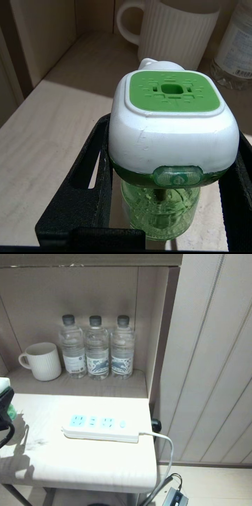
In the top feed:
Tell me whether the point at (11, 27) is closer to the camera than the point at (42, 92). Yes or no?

yes

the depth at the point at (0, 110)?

0.704 m

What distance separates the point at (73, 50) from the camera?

0.341 m

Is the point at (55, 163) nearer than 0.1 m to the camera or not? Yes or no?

no

